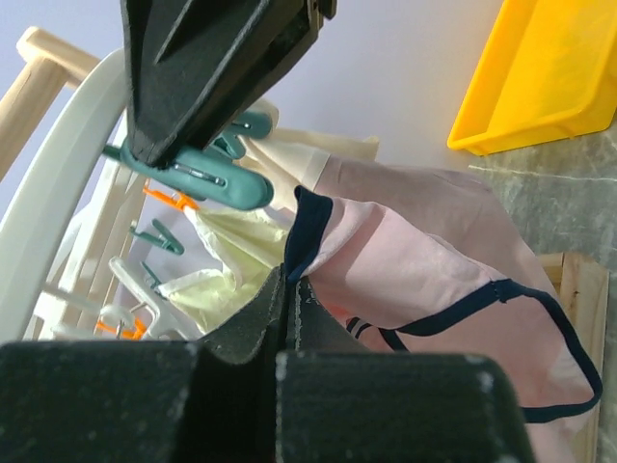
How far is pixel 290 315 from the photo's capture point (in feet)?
0.325

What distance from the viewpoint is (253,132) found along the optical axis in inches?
7.33

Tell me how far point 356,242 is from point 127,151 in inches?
3.60

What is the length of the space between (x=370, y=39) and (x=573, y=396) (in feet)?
1.937

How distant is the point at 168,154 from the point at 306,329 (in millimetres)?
82

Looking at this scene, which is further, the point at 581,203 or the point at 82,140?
the point at 581,203

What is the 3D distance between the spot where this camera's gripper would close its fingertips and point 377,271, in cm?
3.5

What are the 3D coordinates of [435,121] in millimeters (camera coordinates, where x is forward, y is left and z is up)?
(668, -228, 201)

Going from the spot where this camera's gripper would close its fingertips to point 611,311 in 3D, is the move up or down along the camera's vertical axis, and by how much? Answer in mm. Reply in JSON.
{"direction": "down", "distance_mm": 61}

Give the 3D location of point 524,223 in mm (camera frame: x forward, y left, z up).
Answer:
(518, -302, 15)

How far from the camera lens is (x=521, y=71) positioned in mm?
656

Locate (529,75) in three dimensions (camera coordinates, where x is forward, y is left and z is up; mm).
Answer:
(632, -377, 268)

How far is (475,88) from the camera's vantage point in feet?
2.193

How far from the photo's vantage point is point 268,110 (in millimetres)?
196

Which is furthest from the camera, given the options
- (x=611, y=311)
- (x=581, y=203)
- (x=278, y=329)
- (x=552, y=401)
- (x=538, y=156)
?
(x=538, y=156)

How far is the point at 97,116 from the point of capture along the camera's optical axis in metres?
0.131

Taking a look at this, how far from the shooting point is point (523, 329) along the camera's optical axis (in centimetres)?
19.7

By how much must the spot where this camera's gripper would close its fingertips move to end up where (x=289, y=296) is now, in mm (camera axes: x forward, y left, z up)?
(-35, -1, -1)

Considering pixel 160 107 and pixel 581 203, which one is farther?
pixel 581 203

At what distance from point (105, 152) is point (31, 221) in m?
0.034

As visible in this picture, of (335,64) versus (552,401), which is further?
(335,64)

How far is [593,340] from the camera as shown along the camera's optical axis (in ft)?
1.247

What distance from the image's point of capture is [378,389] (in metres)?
0.032

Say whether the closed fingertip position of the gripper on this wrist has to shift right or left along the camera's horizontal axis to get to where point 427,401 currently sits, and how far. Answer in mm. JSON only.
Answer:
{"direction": "right", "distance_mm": 16}

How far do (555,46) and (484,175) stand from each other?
232mm

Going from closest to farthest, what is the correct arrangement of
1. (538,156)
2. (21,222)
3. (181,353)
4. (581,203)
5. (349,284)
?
(181,353), (21,222), (349,284), (581,203), (538,156)

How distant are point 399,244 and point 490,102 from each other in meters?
0.640
